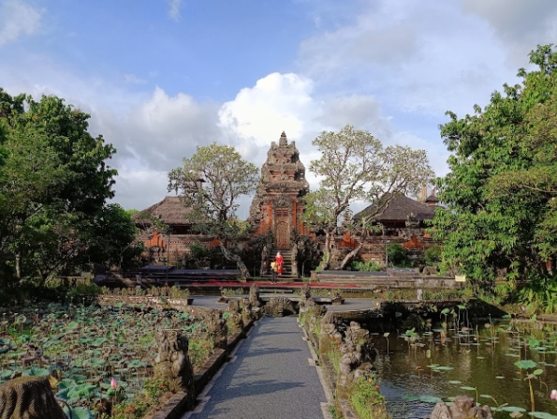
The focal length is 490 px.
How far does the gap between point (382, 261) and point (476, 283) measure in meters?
13.3

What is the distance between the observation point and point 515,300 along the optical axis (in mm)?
21572

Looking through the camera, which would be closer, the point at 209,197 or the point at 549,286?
the point at 549,286

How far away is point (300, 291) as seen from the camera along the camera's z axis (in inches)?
921

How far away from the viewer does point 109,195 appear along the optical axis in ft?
81.0

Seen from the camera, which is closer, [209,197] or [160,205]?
[209,197]

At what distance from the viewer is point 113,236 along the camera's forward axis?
978 inches

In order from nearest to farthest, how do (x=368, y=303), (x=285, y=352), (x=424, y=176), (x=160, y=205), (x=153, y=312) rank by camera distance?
(x=285, y=352) < (x=153, y=312) < (x=368, y=303) < (x=424, y=176) < (x=160, y=205)

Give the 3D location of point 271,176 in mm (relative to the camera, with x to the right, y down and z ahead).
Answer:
(-583, -2489, 37427)

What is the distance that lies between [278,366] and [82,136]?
65.7 feet

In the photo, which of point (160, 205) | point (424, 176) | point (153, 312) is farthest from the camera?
point (160, 205)

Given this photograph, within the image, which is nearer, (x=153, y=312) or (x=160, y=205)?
(x=153, y=312)

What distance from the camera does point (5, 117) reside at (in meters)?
24.3

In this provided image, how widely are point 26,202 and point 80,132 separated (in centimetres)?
716

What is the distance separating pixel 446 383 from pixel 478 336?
6.70m

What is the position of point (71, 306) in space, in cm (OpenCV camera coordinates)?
(-742, 346, 1745)

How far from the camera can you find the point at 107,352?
9.49m

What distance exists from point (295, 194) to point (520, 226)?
19.6 m

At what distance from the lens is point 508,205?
18513 mm

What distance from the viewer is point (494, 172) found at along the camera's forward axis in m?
19.7

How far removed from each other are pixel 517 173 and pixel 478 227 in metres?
3.61

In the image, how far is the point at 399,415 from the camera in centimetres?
878

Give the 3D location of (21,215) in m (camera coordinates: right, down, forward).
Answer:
(-10.47, 0.23, 19.71)
